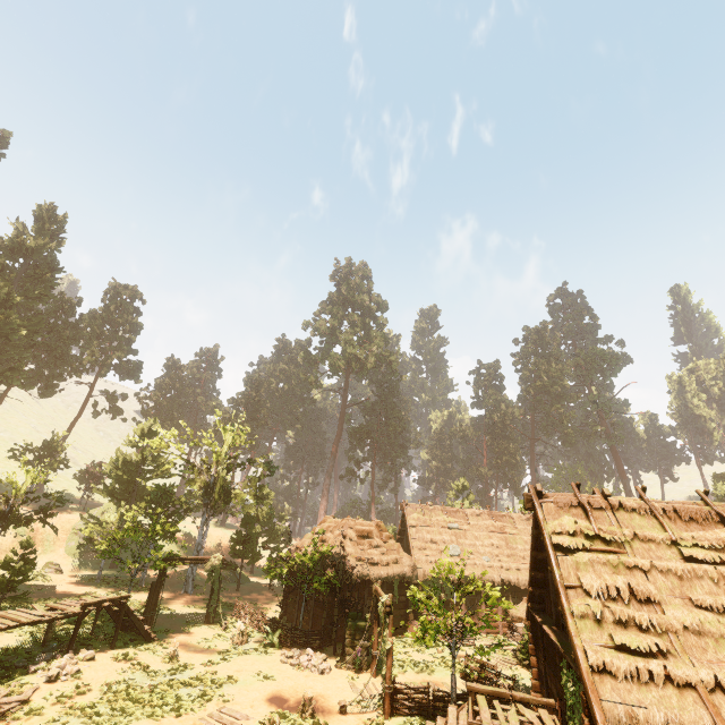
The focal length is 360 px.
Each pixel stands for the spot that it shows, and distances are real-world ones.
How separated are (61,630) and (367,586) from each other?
1535 cm

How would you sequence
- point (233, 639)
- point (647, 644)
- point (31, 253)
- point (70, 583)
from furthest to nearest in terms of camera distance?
point (31, 253) → point (70, 583) → point (233, 639) → point (647, 644)

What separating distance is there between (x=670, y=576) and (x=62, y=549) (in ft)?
150

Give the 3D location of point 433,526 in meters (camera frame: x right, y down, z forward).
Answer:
(5.63, 13.02, 28.84)

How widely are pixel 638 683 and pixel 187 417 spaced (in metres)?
73.4

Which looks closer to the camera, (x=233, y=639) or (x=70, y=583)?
(x=233, y=639)

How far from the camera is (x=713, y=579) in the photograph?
9.20 m

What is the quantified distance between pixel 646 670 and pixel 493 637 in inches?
776

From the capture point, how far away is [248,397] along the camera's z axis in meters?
61.5

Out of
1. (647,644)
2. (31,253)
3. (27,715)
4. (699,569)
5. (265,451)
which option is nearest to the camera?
(647,644)

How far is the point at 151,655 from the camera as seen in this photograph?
54.0 feet

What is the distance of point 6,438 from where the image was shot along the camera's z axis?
59.2 metres

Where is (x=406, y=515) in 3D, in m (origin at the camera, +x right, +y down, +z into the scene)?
(3.54, 12.46, 29.42)

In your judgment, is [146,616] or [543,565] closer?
[543,565]

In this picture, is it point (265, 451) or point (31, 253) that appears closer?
point (31, 253)

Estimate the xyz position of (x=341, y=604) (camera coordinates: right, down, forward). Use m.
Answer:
(-1.16, 13.38, 20.05)

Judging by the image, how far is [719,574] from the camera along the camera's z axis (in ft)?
30.6

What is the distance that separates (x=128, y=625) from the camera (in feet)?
59.0

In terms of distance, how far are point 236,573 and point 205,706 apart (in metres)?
24.7

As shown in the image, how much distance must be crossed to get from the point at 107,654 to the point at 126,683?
3077 millimetres

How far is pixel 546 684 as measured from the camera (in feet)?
40.3

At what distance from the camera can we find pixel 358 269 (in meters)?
73.5

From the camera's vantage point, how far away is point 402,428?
6384cm
